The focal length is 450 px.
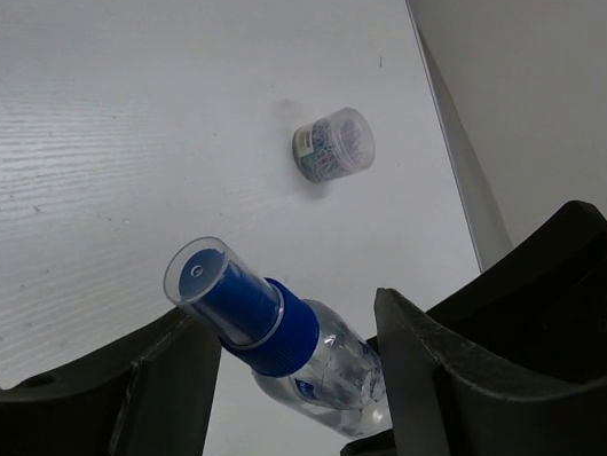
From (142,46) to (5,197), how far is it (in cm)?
14.4

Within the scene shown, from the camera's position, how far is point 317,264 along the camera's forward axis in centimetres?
41.5

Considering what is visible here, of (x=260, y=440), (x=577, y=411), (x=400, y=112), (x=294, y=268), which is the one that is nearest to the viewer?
(x=577, y=411)

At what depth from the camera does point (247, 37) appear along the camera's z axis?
40.3cm

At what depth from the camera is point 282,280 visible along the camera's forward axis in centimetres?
37.5

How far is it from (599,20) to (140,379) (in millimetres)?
799

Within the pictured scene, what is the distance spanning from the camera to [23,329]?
8.99 inches

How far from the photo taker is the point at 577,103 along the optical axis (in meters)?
0.68

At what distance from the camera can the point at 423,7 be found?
0.77 m

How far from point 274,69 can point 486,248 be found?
1.787ft

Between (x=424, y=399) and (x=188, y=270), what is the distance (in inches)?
2.26

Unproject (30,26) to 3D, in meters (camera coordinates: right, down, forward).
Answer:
(-0.156, -0.115, 0.263)

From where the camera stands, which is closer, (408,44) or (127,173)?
(127,173)

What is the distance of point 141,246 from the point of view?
0.29 meters

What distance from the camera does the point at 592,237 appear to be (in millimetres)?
157

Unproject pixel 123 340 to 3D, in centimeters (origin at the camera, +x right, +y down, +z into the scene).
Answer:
(-3.9, 2.5, 9.8)

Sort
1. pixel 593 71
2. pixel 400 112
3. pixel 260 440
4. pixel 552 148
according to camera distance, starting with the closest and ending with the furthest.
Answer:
pixel 260 440 < pixel 400 112 < pixel 593 71 < pixel 552 148

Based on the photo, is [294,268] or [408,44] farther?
[408,44]

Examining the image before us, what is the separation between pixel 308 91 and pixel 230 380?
0.950 ft

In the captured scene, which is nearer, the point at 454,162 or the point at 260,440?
the point at 260,440

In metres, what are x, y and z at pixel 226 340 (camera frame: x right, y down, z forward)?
(-0.019, 0.027, 0.107)

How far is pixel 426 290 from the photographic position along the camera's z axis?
0.57 meters
